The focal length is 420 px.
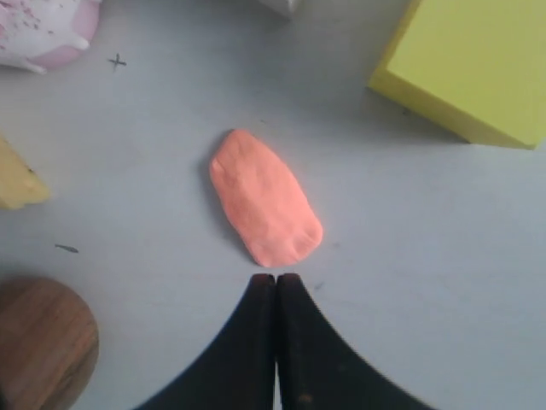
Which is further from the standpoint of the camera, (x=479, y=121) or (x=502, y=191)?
(x=502, y=191)

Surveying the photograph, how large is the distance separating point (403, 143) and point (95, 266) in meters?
0.182

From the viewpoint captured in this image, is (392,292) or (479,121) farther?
(392,292)

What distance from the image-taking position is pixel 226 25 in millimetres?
214

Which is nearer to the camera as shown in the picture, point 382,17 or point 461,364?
point 382,17

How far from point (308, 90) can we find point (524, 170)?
0.115 meters

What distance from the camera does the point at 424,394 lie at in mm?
233

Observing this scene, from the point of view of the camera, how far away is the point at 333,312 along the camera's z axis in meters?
0.231

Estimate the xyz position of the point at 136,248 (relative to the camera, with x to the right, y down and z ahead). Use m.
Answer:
(-0.076, 0.034, 0.236)

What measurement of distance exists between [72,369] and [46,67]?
0.146 meters

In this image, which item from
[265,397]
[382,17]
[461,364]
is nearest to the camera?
[265,397]

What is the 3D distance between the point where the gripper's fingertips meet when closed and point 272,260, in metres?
0.103

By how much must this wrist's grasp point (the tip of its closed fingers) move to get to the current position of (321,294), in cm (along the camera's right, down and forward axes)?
(2.5, 2.4, 11.0)

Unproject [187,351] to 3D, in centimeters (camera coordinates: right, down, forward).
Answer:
(-4.8, 9.3, 24.2)

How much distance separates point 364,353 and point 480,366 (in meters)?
0.061

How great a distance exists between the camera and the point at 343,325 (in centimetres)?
23.1

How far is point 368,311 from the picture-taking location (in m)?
0.229

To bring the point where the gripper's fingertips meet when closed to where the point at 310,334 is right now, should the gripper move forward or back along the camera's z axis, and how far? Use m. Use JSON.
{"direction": "back", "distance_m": 0.036}

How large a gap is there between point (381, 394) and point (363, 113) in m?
0.169

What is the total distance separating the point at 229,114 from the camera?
22.1cm

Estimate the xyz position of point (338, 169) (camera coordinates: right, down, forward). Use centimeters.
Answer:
(3.5, -1.0, 22.0)

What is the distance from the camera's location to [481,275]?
0.221 meters

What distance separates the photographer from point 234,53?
0.708ft

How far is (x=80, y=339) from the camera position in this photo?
212 millimetres

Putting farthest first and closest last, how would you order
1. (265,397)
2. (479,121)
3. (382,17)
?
(382,17) > (479,121) > (265,397)

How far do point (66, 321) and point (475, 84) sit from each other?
212mm

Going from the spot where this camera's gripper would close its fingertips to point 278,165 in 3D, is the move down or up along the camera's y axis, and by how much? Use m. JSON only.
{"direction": "up", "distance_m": 0.046}
